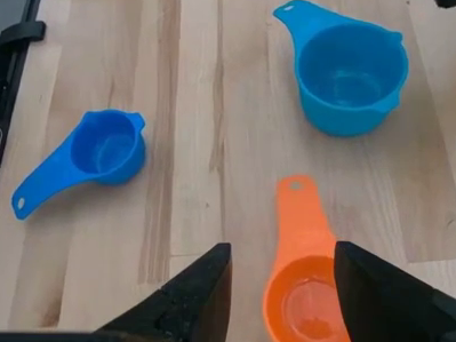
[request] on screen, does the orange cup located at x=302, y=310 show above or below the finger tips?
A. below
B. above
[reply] A. below
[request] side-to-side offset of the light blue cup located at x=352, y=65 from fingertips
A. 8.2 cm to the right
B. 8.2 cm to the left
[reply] A. 8.2 cm to the right
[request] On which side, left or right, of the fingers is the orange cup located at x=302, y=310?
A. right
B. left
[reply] A. right
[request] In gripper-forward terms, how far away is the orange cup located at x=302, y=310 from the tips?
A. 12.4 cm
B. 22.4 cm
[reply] A. 12.4 cm
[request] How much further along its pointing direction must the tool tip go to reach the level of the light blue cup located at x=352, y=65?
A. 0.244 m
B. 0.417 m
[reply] A. 0.244 m
